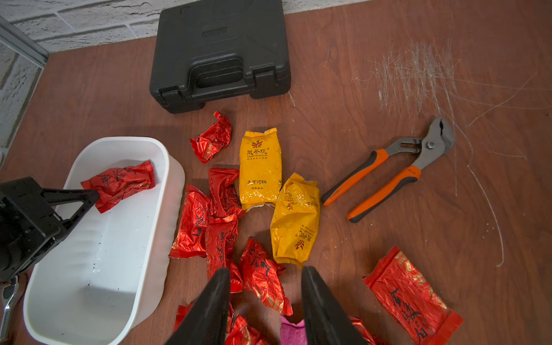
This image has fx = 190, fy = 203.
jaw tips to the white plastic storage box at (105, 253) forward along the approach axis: 15.4 cm
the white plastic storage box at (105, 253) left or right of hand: left
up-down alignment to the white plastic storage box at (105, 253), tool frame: down: 15.9 cm
